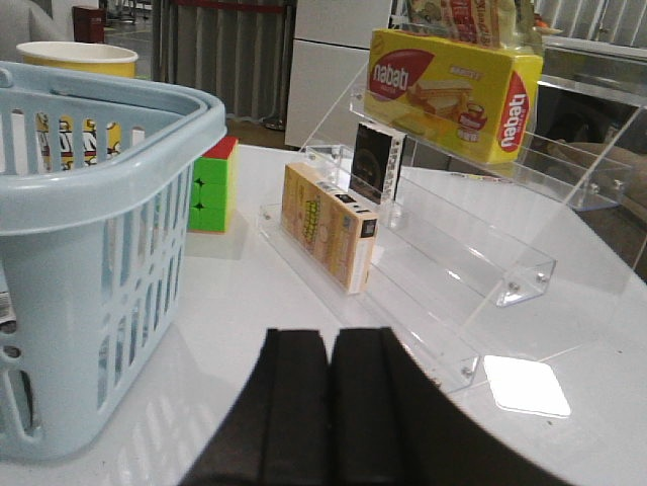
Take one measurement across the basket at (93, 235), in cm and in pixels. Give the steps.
True span ~ 23.6 cm
Opposite edges: (112, 77), (112, 411)
Span in the image = 411 - 77 = 334 px
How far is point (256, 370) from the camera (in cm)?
9.6
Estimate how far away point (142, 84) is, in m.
0.375
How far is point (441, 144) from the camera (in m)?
0.472
